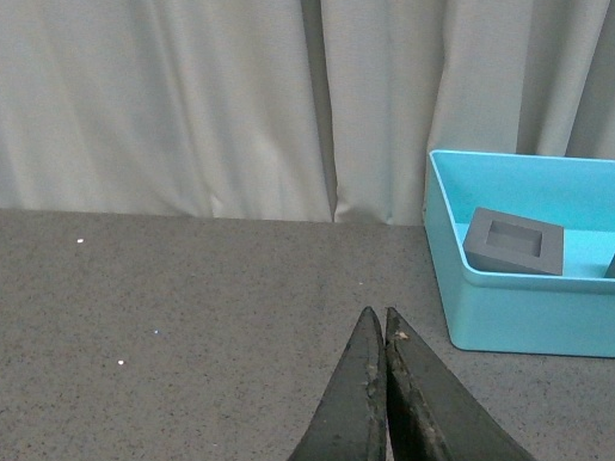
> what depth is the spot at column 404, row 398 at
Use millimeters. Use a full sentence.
The spot at column 404, row 398 appears at a camera distance of 77 millimeters.
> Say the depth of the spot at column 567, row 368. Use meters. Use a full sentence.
From where the picture was taken, the spot at column 567, row 368 is about 0.430 meters away.
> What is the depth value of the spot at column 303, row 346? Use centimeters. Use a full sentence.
The spot at column 303, row 346 lies at roughly 45.4 centimeters from the camera.
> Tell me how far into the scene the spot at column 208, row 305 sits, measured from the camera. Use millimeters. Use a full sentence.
From where the picture was taken, the spot at column 208, row 305 is about 503 millimeters away.
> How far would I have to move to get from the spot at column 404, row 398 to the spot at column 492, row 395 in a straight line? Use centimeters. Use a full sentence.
Going straight from the spot at column 404, row 398 to the spot at column 492, row 395 covers 37.8 centimeters.
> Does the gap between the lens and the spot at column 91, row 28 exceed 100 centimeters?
no
